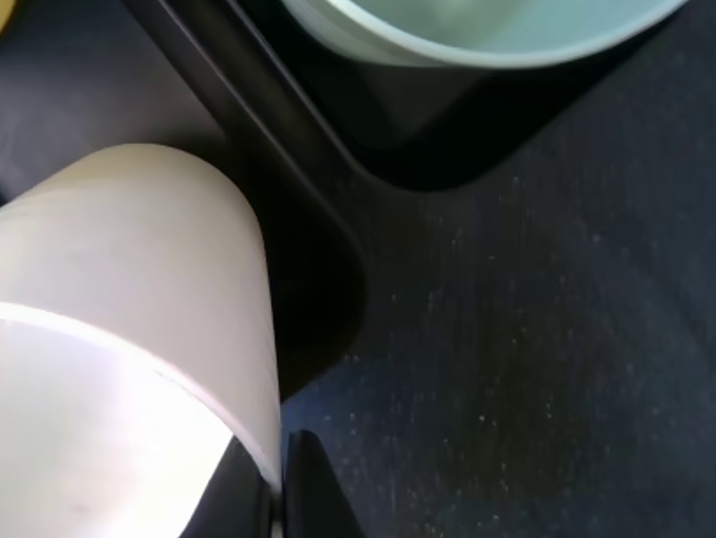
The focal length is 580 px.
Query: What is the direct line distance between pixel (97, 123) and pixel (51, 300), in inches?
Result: 3.9 in
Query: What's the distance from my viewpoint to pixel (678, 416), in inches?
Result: 7.9 in
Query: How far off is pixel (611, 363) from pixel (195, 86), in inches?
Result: 5.9 in
